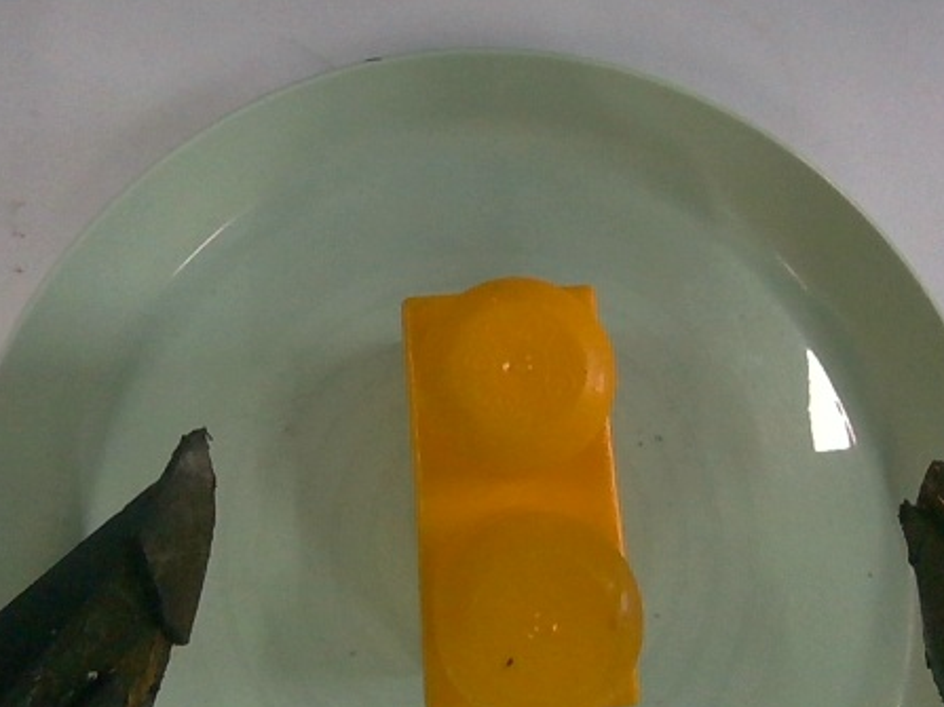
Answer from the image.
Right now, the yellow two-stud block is 0.2 in from the gripper tips.
